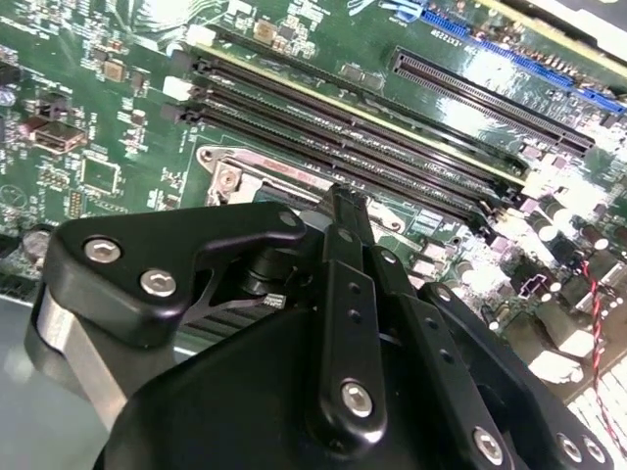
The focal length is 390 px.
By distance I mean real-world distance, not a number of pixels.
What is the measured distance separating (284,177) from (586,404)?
18.4 cm

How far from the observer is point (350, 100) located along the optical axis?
135mm

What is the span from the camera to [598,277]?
185 mm

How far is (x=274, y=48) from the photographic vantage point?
15.0cm

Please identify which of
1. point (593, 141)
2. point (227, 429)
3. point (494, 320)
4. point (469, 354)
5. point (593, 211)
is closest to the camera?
point (227, 429)

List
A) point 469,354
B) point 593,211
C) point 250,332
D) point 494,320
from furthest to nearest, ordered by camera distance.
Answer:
point 494,320 → point 593,211 → point 469,354 → point 250,332

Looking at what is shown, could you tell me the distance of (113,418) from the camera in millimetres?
67

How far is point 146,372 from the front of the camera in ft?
0.23

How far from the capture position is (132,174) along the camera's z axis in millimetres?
180

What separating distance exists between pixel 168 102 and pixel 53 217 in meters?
0.10

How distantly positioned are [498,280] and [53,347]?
197 millimetres

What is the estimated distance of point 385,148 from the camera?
168mm

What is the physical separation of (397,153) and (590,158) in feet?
0.28

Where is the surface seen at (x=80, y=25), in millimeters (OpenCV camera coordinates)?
(-90, -80, 149)

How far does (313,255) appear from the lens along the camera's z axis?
0.12 metres

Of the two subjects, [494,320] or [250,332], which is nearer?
[250,332]

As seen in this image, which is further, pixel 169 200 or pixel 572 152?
pixel 169 200

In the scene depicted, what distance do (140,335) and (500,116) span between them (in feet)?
0.48

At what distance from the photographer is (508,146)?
0.17m

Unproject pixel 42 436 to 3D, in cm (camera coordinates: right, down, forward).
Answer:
(-11.8, 9.0, 16.8)

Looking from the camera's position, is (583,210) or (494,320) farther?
(494,320)

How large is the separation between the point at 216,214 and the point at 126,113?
9.7cm

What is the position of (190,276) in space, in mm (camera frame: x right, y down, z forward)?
(-25, 9, 79)
